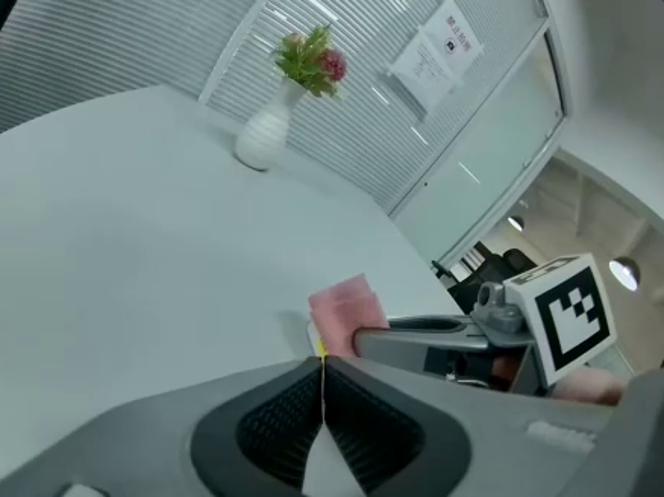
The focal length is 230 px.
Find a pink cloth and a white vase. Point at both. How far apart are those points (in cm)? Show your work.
Pink cloth: at (346, 309), depth ≈ 19.1 cm
White vase: at (261, 141), depth ≈ 43.8 cm
Difference across the image ≈ 31.1 cm
Depth difference = 43.8 - 19.1 = 24.7 cm
Total distance = √(difference across the image² + depth difference²) = √(31.1² + 24.7²) = 39.7 cm
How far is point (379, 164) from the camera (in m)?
1.106
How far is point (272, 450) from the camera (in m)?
0.065
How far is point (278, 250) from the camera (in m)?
0.304
